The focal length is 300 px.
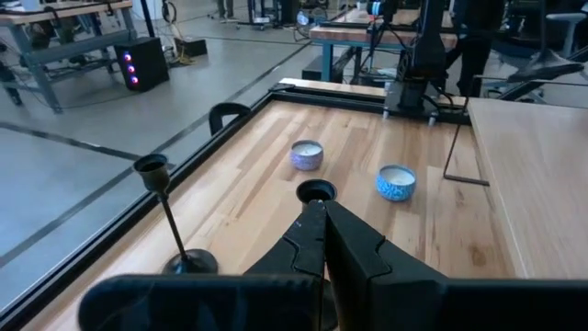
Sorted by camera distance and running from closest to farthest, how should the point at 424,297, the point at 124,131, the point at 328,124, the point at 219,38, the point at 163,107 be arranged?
the point at 424,297 → the point at 328,124 → the point at 124,131 → the point at 163,107 → the point at 219,38

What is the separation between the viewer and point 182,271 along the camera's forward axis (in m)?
0.366

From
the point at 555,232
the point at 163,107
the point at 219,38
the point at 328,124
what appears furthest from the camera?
the point at 219,38

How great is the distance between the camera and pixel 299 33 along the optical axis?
5.202m

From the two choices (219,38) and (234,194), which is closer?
(234,194)

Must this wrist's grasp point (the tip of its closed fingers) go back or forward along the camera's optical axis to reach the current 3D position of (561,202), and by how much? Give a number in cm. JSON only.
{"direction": "forward", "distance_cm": 14.7}

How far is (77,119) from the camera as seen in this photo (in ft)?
9.410

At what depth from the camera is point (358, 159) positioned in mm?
591

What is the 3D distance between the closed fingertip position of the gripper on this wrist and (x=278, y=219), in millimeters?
357

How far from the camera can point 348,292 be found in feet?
0.240

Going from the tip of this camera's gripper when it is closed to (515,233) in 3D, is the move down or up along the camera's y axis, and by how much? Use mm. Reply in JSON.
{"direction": "down", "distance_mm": 32}

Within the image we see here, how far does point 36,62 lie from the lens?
2761 millimetres

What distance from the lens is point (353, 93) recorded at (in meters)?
0.838

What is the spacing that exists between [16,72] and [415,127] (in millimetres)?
4022

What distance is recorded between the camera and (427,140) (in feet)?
2.126

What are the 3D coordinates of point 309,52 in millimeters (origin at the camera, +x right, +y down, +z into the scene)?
(208, -1799, 4633)

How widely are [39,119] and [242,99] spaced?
197.7cm

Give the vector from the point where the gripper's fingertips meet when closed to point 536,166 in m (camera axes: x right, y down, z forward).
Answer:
(0.236, -0.020, 0.192)

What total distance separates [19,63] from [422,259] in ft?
13.391

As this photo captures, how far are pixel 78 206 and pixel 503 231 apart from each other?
7.224 feet

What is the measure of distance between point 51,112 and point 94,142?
97.3cm

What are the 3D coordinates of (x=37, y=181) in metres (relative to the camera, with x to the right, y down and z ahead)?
(-1.808, 0.094, 2.054)

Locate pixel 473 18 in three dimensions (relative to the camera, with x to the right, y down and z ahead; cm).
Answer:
(93.5, -78.5, 154.6)

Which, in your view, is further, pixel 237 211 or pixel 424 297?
pixel 237 211

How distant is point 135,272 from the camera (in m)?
0.387

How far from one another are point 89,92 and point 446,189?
4022mm

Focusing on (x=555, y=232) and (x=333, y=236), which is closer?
(x=333, y=236)
